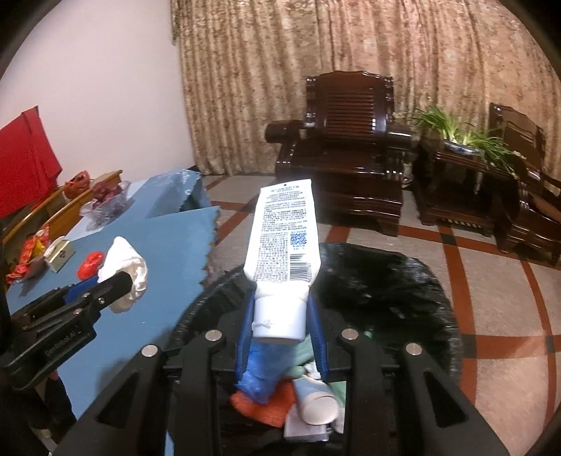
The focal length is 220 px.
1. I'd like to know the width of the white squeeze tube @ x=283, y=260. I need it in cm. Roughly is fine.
Best guess: 5 centimeters.
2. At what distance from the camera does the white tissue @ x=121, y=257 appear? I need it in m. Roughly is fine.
0.14 meters from the camera.
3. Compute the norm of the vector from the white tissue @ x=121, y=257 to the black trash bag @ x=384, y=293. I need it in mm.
Roughly 304 millimeters in a straight line.
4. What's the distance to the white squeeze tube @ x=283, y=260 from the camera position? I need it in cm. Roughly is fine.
Looks like 13 centimeters.
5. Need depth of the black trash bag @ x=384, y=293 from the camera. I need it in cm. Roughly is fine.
26 centimeters.
